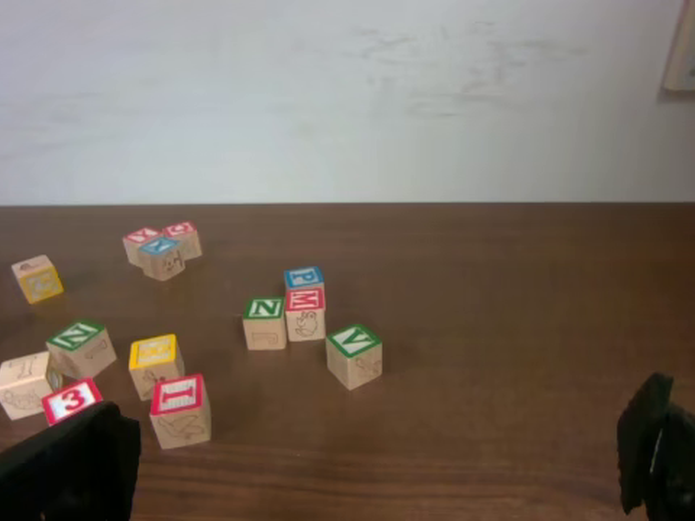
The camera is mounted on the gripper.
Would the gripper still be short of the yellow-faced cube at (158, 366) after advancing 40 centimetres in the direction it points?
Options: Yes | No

No

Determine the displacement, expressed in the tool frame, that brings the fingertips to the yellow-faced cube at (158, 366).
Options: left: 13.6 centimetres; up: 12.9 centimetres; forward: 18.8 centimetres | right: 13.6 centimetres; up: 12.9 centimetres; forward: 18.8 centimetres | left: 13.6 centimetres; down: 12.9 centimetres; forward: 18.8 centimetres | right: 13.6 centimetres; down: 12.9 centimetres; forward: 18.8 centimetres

left: 13.6 centimetres; down: 12.9 centimetres; forward: 18.8 centimetres

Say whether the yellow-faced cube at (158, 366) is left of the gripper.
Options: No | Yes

Yes

